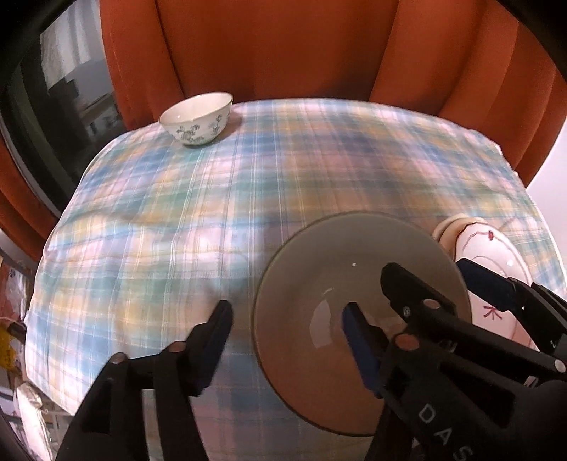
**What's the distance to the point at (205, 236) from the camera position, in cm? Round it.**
22

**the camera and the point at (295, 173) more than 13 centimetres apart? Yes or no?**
yes

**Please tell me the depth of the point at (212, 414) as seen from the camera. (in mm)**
134

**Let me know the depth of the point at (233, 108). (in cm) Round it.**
39

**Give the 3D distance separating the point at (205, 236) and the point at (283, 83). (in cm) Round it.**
39

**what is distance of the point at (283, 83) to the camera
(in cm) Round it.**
38

